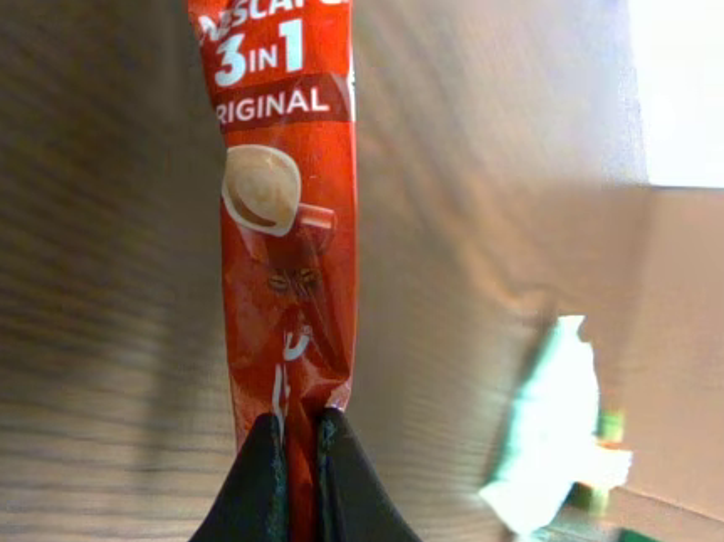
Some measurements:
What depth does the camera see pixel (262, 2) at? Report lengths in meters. 0.086 m
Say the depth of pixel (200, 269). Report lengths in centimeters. 12.8 cm
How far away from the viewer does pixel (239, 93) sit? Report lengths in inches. 3.4 in
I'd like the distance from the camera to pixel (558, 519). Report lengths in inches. 15.2 in
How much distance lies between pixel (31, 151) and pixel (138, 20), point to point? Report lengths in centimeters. 3.6 cm
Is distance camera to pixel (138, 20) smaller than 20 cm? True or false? true
